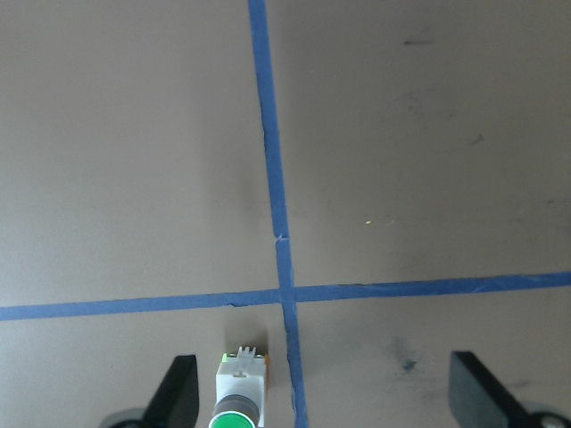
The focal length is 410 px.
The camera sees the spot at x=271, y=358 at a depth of 287 mm.
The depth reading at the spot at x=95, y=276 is 281 mm.
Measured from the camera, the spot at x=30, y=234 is 277 mm away.
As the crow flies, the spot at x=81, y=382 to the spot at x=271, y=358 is 140 mm.
